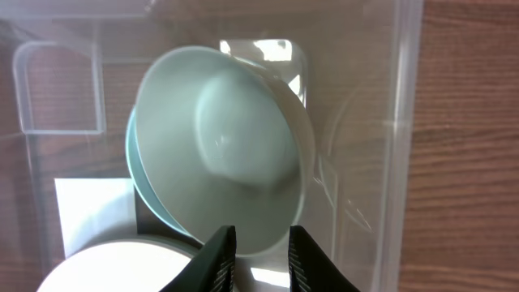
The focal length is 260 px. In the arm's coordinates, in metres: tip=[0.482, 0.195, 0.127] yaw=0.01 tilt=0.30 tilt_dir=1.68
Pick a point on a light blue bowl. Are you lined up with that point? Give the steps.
Light blue bowl: at (139, 178)
Where the gripper would land: (262, 169)
Offset right in the picture ≈ -0.079 m
Offset up in the picture ≈ 0.003 m
Picture right, in the arm's axes = (cos(yaw), sin(yaw)) = (cos(0.01), sin(0.01)) = (1.000, 0.010)
Picture up, in the arm's axes = (-sin(yaw), cos(yaw)) = (-0.010, 1.000)
Move = offset right × picture right + offset up × picture up = -0.079 × (1.000, 0.010) + 0.003 × (-0.010, 1.000) = (-0.079, 0.002) m
Target = tip + move = (0.482, 0.195) + (-0.079, 0.002) = (0.403, 0.197) m
Length of the move = √((-0.079)² + 0.002²) = 0.079 m
Lined up (within 0.02 m)? 0.079 ≥ 0.02, so no
